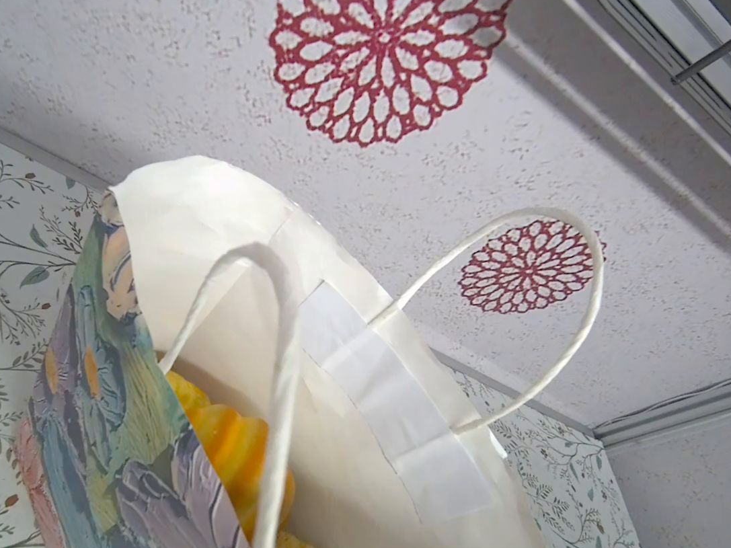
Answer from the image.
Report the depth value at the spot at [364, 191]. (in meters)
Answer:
0.579 m.
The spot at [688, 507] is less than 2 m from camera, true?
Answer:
Yes.
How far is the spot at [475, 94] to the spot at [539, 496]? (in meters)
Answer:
0.544 m.
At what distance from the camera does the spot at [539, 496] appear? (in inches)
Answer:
29.0 in.
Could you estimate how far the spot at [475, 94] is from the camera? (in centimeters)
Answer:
51.7 cm.
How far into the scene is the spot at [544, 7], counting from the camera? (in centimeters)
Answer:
47.2 cm.
